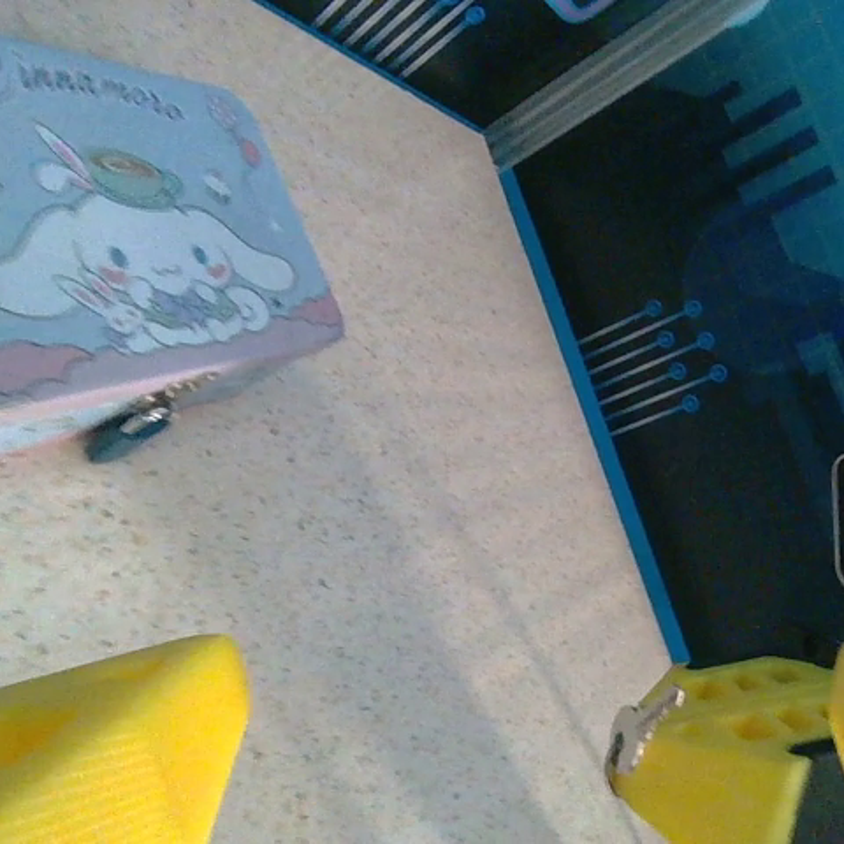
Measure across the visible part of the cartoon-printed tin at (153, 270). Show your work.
Real span ≈ 14.8 cm
Endpoints: (153, 74), (153, 431)
Span in pixels = 431 − 74 = 357 px
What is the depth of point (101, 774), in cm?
6.4
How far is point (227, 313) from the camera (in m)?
0.273
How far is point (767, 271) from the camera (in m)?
0.691
